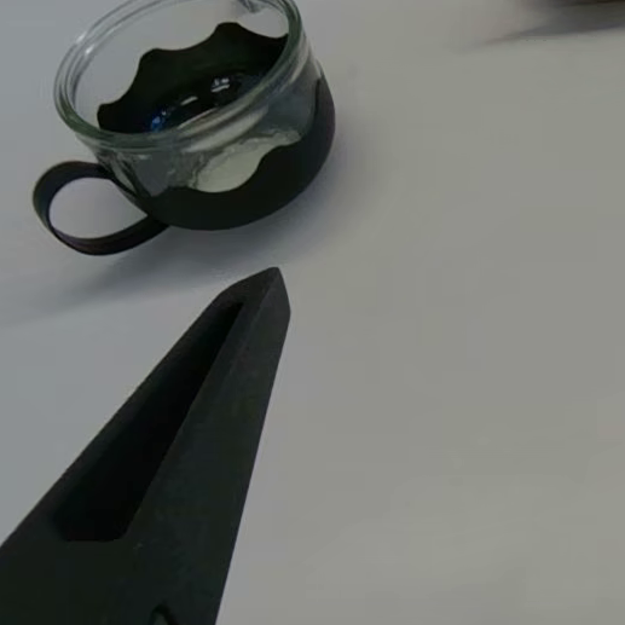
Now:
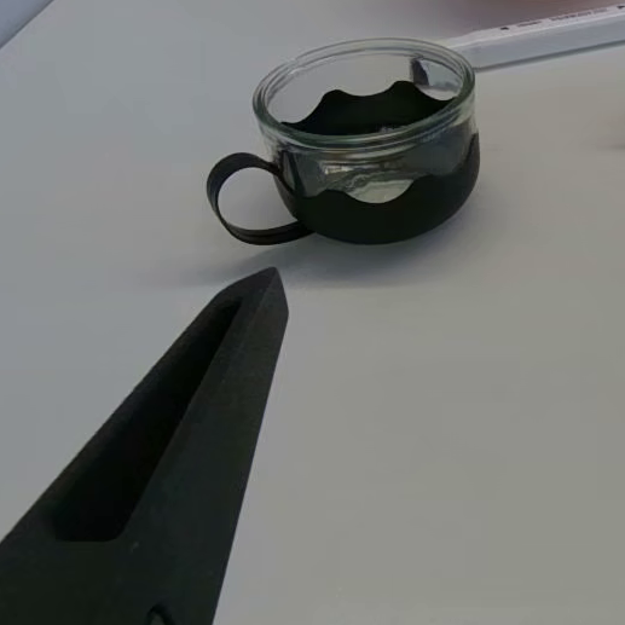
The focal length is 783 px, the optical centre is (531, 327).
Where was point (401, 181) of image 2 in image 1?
[250, 159]
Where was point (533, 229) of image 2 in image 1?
[410, 167]
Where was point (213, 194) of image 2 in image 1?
[43, 209]
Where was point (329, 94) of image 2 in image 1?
[146, 57]
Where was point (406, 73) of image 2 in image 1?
[226, 11]
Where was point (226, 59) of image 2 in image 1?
[22, 9]
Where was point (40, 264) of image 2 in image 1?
out of view
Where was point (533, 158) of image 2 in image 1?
[394, 77]
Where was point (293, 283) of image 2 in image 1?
[165, 288]
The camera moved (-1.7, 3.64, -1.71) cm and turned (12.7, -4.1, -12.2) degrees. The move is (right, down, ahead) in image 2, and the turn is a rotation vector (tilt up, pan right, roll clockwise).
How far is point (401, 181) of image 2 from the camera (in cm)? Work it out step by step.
In image 1: (250, 159)
Lens distortion: small
Corrected for the turn = (250, 159) rotated by (-12.7, 4.1, 12.2) degrees = (340, 289)
Disparity in y = 289 - 181 = 108 px
Pixels from centre = 289 - 327 = -38 px
Depth = (focal length * move down - pixels from centre * move ahead) / disparity = (783 * 3.64 - (-38) * (-1.71)) / 108 = (2850.12 - 64.98) / 108 = 2785.14 / 108 = 25.8 cm
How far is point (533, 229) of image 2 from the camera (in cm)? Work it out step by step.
In image 1: (410, 167)
Lens distortion: small
Corrected for the turn = (410, 167) rotated by (-12.7, 4.1, 12.2) degrees = (486, 327)
Disparity in y = 327 - 229 = 98 px
Pixels from centre = 327 - 327 = 0 px
Depth = (focal length * move down - pixels from centre * move ahead) / disparity = (783 * 3.64 - 0 * (-1.71)) / 98 = (2850.12 - 0) / 98 = 2850.12 / 98 = 29.1 cm
